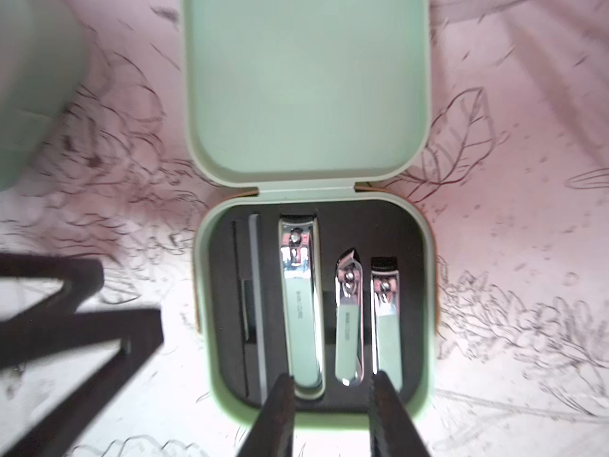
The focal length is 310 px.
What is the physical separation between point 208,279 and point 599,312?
7.37 inches

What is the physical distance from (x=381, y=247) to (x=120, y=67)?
0.152 meters

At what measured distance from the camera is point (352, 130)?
144 mm

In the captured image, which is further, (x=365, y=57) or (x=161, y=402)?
(x=161, y=402)

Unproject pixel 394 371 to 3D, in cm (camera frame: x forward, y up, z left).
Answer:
(14.8, -6.3, -4.3)

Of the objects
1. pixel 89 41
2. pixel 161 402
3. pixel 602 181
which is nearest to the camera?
pixel 602 181

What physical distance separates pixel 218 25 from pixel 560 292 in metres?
0.200

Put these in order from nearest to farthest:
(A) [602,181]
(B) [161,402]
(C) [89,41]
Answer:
(A) [602,181]
(C) [89,41]
(B) [161,402]

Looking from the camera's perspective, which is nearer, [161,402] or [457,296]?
[457,296]

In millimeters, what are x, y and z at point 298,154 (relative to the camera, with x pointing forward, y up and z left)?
(149, 33, 2)

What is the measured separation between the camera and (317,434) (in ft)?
0.580

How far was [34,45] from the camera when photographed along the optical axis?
0.137 meters

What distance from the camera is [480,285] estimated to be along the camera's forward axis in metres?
0.147

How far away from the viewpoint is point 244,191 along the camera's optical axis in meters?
0.154

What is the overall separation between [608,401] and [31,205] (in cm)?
31.3

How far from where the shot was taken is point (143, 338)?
122mm

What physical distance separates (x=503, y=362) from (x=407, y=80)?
13.7 cm

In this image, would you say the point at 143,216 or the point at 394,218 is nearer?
the point at 394,218

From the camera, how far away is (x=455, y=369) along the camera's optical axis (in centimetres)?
15.6

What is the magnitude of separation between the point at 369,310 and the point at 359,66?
0.346 feet

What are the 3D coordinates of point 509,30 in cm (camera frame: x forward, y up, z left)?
(12.6, 8.1, -9.0)

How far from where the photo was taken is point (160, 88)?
158 millimetres

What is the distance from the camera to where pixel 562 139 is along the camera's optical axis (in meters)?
0.129
